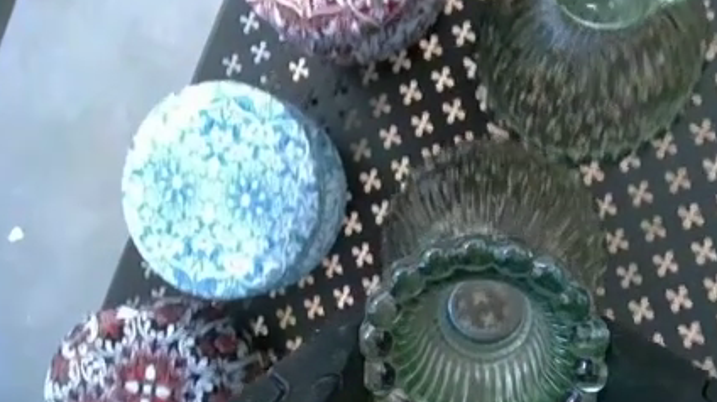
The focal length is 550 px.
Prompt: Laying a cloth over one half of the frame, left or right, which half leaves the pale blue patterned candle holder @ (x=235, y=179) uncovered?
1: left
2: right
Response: 2

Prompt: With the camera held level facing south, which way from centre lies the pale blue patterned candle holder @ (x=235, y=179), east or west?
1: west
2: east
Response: 2

